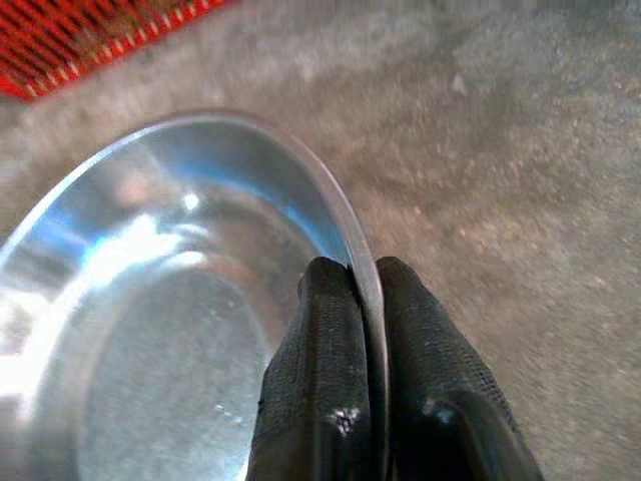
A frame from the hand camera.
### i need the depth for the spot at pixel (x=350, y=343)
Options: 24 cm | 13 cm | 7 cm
7 cm

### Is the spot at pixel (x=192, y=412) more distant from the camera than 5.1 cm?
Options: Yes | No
Yes

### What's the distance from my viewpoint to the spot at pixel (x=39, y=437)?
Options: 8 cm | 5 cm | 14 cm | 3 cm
14 cm

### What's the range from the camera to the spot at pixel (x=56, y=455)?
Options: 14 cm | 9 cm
14 cm

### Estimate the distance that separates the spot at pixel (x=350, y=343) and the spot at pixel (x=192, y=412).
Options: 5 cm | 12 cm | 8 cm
8 cm

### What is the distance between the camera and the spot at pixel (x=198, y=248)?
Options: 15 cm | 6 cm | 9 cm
15 cm

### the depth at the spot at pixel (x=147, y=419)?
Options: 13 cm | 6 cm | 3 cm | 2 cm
13 cm

